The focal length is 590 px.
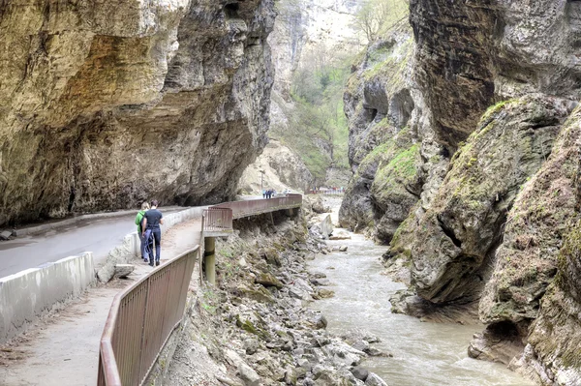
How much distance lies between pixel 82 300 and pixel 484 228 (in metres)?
12.6

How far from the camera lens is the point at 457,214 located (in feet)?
61.6

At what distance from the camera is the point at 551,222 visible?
14.5 meters

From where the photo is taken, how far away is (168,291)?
8328 millimetres

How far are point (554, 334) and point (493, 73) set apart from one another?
1564cm

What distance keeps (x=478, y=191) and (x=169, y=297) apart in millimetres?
12555

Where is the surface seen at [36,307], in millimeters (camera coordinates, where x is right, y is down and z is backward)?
(-3752, 1687, -8664)

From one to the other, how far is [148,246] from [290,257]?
19079mm

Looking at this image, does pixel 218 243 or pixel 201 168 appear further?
pixel 201 168

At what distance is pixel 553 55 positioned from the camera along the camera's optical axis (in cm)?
2209

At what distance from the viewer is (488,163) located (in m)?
18.7

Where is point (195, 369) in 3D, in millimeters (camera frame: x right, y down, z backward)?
(-1544, 2852, -9500)

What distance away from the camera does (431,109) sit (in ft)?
101

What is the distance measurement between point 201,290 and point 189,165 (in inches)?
770

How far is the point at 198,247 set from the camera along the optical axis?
12.3 meters

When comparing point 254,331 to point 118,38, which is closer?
point 254,331

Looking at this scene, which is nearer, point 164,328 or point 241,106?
point 164,328

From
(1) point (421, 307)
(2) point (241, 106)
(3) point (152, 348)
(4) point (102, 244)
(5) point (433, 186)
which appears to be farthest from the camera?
(2) point (241, 106)

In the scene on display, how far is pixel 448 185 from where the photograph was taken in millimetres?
20344

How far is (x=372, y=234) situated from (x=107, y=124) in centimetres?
2499

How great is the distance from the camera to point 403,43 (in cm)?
5956

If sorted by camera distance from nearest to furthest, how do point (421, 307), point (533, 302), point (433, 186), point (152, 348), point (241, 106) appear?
point (152, 348) < point (533, 302) < point (421, 307) < point (433, 186) < point (241, 106)

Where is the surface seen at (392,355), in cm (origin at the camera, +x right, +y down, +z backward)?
(274, 437, -1577)
